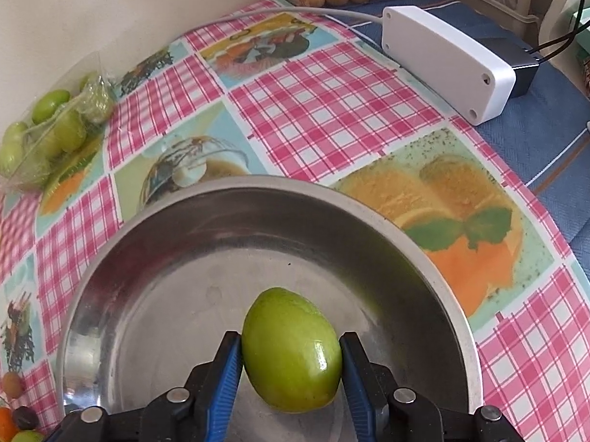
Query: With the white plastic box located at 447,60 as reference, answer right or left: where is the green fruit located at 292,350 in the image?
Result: Left.
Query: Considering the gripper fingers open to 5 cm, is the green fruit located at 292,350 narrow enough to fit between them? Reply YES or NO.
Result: YES.
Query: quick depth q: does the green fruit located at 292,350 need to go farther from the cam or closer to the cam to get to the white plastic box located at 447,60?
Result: Farther.
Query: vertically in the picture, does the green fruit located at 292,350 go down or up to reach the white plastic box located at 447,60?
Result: Up.
